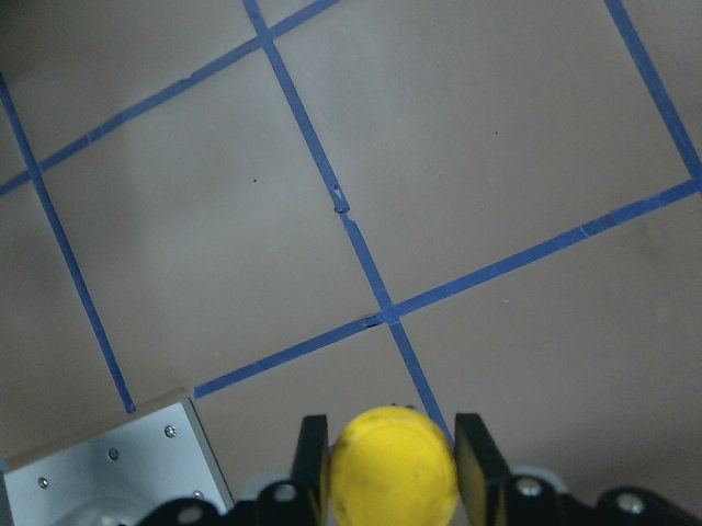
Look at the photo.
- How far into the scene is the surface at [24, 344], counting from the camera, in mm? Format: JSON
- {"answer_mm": 477}
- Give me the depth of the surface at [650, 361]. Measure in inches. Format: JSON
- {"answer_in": 14.5}
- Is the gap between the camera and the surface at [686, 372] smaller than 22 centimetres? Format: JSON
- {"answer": false}
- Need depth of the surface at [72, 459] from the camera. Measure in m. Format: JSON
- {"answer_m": 0.451}
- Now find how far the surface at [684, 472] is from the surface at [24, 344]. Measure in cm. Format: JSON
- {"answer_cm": 56.4}
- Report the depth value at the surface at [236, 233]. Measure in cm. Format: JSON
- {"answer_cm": 43.0}
